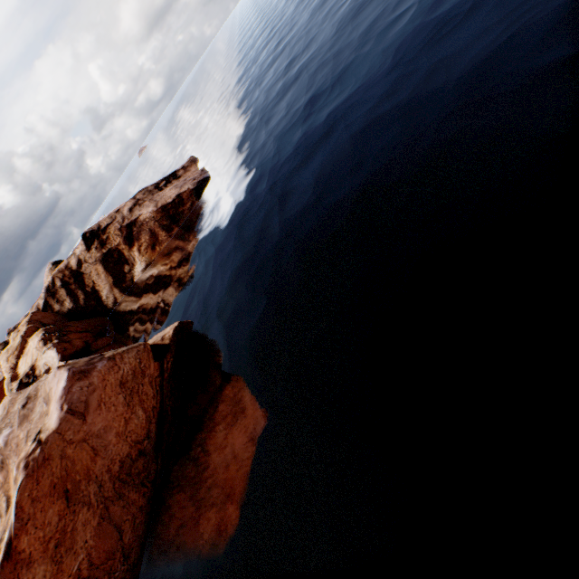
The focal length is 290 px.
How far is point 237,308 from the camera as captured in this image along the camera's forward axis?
21.8 metres

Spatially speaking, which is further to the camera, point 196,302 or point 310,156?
point 196,302

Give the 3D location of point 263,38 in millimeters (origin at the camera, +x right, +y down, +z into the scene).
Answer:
(-6607, -64334, 74188)

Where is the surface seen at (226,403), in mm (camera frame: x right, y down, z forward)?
(-3808, 6930, 17531)

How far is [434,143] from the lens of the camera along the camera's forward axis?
1560cm

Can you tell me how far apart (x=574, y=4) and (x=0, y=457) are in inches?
1661

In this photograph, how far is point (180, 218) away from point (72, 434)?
116 ft

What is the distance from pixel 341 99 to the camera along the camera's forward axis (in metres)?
26.0

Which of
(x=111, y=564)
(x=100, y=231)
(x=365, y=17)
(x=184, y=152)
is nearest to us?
(x=111, y=564)

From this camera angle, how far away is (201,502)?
1530cm

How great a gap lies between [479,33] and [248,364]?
953 inches

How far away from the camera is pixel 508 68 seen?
14445 millimetres

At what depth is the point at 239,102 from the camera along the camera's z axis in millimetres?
57656

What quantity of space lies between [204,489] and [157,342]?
1087 centimetres

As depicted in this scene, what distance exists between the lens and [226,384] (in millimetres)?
18422

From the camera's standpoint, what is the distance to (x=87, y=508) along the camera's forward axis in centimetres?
1509

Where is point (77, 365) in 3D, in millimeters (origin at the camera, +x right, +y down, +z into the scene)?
(-12263, 4419, 16734)

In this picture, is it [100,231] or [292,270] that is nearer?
[292,270]

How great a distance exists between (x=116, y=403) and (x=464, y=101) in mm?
25690

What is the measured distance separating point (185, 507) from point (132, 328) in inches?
1065

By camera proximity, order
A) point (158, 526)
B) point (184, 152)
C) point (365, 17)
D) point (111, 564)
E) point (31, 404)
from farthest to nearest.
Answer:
1. point (184, 152)
2. point (365, 17)
3. point (31, 404)
4. point (158, 526)
5. point (111, 564)

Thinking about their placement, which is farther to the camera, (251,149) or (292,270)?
(251,149)

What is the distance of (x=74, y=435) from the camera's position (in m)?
15.4
